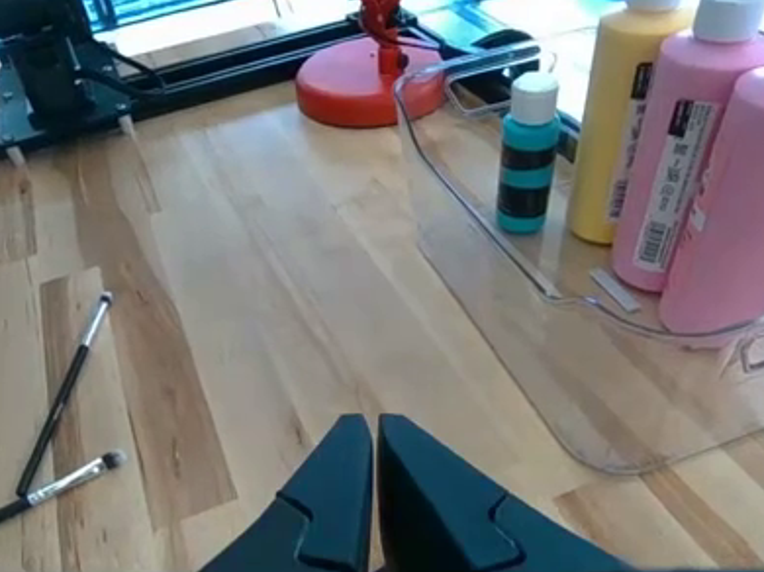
Were the photo printed and hung upside down on a wall, which of the small teal bottle at <531, 122> or the yellow bottle at <653, 16> would be seen nearer the ceiling? the small teal bottle
Shifting the yellow bottle at <653, 16> which way, right or left in the camera view, would widen the horizontal gap between it and the small teal bottle at <531, 122>? right
From the camera's view, which way should the yellow bottle at <653, 16> be slid if it is meant to get closer to the small teal bottle at <531, 122> sideways: right or left? left
